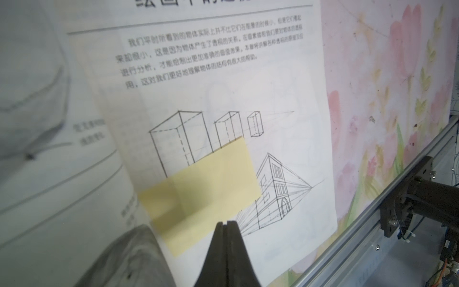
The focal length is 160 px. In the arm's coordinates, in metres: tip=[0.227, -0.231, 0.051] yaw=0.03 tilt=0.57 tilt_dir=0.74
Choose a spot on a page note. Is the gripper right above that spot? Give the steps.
Page note: pixel (211, 186)
Going straight down, the gripper lands at: (209, 206)
Offset right in the image ~ 0.001 m
Offset up in the image ~ 0.015 m
Image right, in the arm's axes = (cos(yaw), sin(yaw)) = (cos(0.03), sin(0.03)) = (1.000, 0.030)
Image up, in the arm's axes = (-sin(yaw), cos(yaw)) = (-0.030, 1.000)
Move = offset right * image right + offset up * image up = 0.001 * (1.000, 0.030) + 0.015 * (-0.030, 1.000) = (0.001, 0.015) m
Target = tip + move = (0.227, -0.231) + (0.001, 0.015) = (0.228, -0.216) m
Length of the move = sqrt(0.001**2 + 0.015**2) = 0.015 m
Lined up (within 0.02 m)? 0.015 < 0.02, so yes
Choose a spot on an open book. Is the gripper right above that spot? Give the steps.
Open book: pixel (285, 87)
Going straight down, the gripper lands at: (209, 206)
Offset right in the image ~ 0.068 m
Offset up in the image ~ 0.087 m
Image right, in the arm's axes = (cos(yaw), sin(yaw)) = (cos(0.03), sin(0.03)) = (1.000, 0.030)
Image up, in the arm's axes = (-sin(yaw), cos(yaw)) = (-0.030, 1.000)
Move = offset right * image right + offset up * image up = 0.068 * (1.000, 0.030) + 0.087 * (-0.030, 1.000) = (0.065, 0.089) m
Target = tip + move = (0.227, -0.231) + (0.065, 0.089) = (0.292, -0.142) m
Length of the move = sqrt(0.065**2 + 0.089**2) = 0.110 m
Lined up (within 0.02 m)? 0.110 >= 0.02, so no
